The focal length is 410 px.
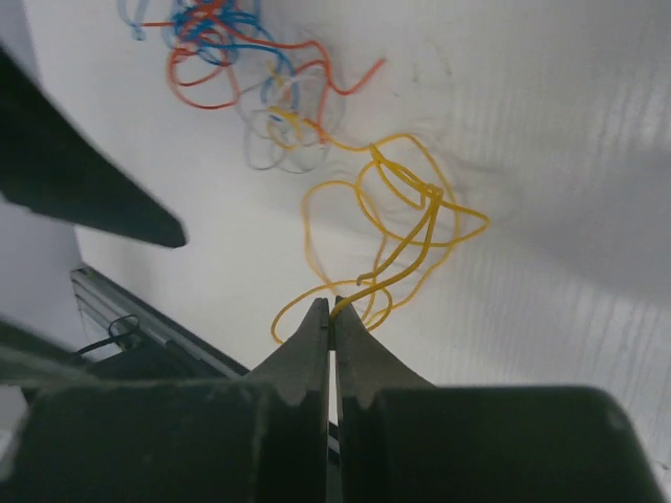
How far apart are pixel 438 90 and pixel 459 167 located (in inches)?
1.40

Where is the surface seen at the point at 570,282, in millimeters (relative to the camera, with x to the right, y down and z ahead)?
(95, 10, 165)

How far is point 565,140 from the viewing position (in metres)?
0.154

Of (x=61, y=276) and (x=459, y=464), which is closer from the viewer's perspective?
(x=459, y=464)

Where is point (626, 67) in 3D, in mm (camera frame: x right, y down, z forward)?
(98, -64, 137)

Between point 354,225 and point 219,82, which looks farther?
point 219,82

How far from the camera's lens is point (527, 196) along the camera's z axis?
0.168 metres

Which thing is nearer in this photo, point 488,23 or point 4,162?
point 4,162

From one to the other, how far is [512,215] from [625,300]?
5.3cm

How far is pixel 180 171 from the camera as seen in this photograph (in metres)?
0.362

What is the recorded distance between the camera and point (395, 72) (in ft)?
0.641

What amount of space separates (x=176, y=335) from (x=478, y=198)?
38.6 centimetres

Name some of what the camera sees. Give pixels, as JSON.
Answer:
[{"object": "orange cable", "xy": [415, 231]}]

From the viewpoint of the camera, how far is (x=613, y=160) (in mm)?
145

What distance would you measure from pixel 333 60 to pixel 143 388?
8.60 inches

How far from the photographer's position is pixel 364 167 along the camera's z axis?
0.729 ft

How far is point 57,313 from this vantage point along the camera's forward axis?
0.707 metres

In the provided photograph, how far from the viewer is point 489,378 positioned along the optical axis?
20.2 cm
